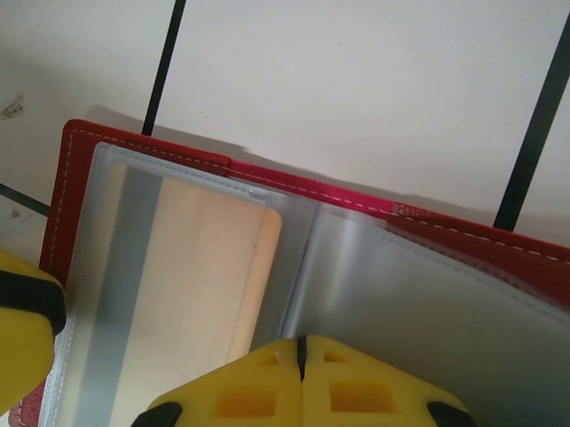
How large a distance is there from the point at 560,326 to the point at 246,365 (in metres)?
0.061

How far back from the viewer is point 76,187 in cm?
12.2

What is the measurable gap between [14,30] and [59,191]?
2.75 inches

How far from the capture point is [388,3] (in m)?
0.091

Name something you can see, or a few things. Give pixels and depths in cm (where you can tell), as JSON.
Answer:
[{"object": "card", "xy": [190, 291], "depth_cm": 10.3}, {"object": "bare clear sleeve", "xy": [444, 321]}]

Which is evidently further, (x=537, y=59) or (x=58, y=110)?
(x=58, y=110)

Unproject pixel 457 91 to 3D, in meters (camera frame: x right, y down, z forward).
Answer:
(0.038, -0.027, 0.084)

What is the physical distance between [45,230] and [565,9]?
15.0cm

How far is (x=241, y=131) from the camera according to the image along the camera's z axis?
10.7 centimetres

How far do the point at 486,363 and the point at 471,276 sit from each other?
0.017 m

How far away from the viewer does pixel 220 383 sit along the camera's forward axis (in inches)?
2.78

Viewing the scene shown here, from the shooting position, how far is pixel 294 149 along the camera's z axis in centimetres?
10.0

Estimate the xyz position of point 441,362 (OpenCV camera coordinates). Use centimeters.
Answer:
(3.3, 3.1, 8.1)

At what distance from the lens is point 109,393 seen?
0.113 meters

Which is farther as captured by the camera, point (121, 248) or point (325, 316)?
point (121, 248)

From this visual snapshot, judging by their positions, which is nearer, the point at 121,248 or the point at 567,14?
the point at 567,14

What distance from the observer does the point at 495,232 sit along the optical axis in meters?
0.079

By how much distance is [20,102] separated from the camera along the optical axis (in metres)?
0.145
